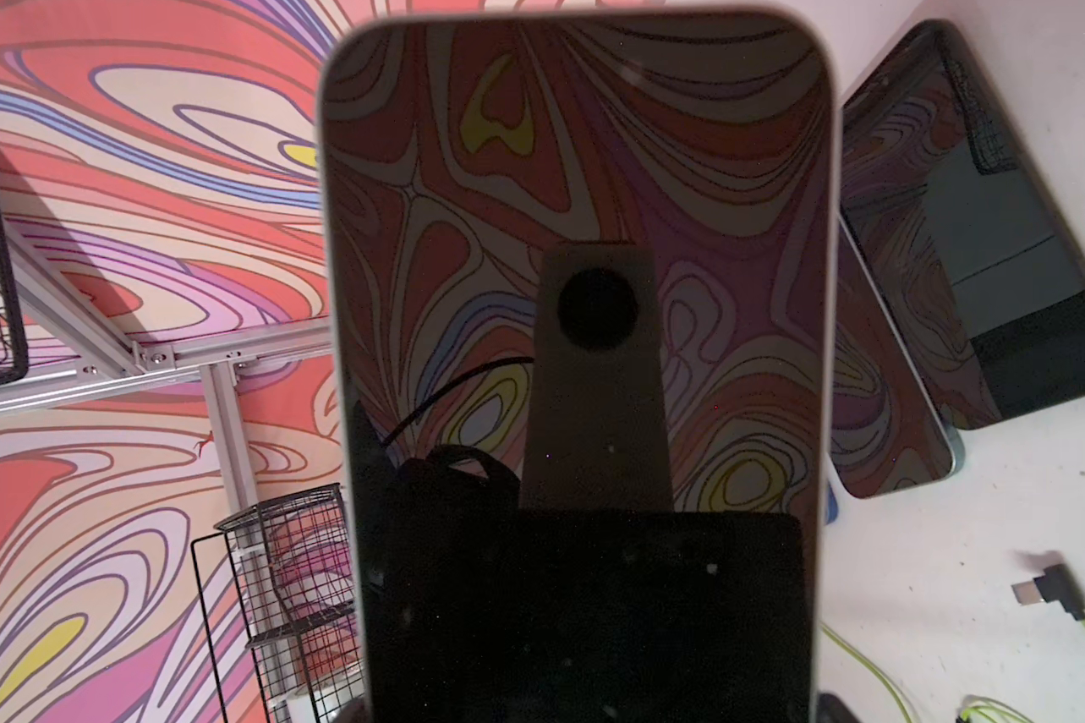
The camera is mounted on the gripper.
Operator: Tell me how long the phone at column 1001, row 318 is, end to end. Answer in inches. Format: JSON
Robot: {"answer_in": 5.9}
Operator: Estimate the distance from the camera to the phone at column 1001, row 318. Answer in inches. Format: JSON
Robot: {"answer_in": 9.0}
